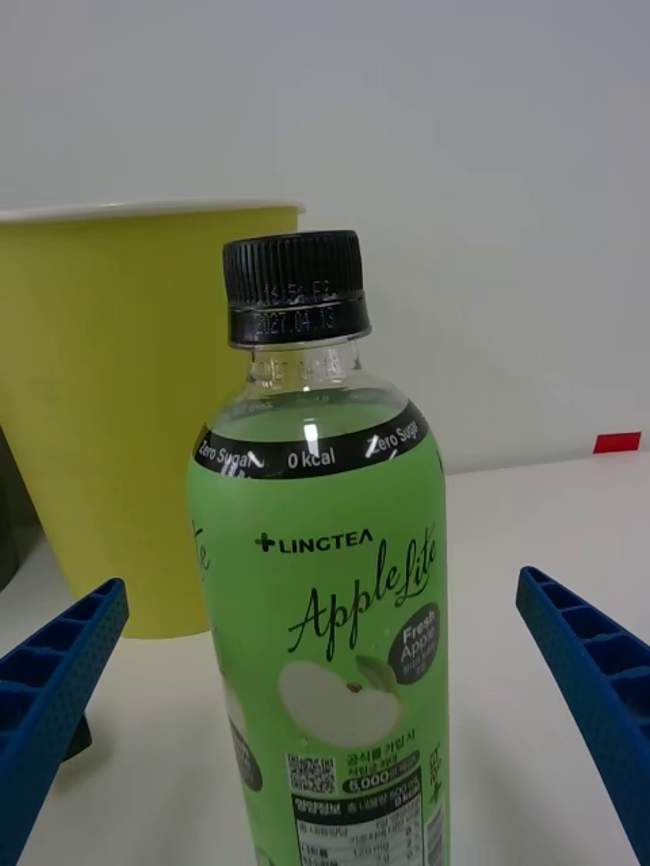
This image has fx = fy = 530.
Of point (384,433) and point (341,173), point (341,173) is higher.
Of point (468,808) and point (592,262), point (468,808) is lower.
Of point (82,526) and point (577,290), point (577,290) is higher.
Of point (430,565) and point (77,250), point (77,250) is higher.
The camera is 20.4 centimetres above the table.
